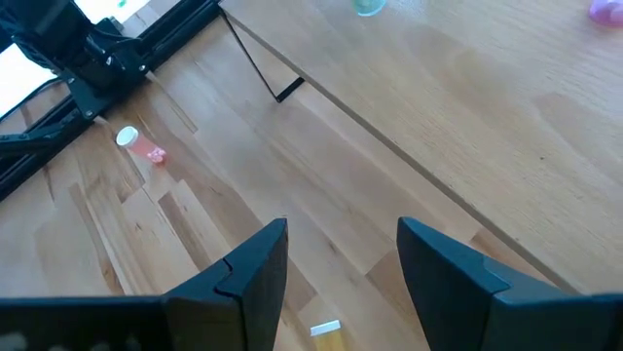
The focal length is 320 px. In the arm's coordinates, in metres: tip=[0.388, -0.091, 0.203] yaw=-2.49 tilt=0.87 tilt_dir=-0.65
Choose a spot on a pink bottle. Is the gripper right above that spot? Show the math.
Pink bottle: pixel (130, 139)
Going straight down, the gripper lands at: (399, 294)
Offset right in the picture ≈ -0.291 m
Offset up in the picture ≈ 0.176 m
Picture right, in the arm's axes = (cos(yaw), sin(yaw)) = (cos(-2.49), sin(-2.49)) = (-0.795, -0.606)
Picture up, in the arm's axes = (-sin(yaw), cos(yaw)) = (0.606, -0.795)
Move = offset right × picture right + offset up × picture up = -0.291 × (-0.795, -0.606) + 0.176 × (0.606, -0.795) = (0.338, 0.036) m
Goal = tip + move = (0.388, -0.091) + (0.338, 0.036) = (0.726, -0.055) m
Length of the move = √(0.338² + 0.036²) = 0.340 m
Lined up (within 0.02 m)? 0.340 ≥ 0.02, so no
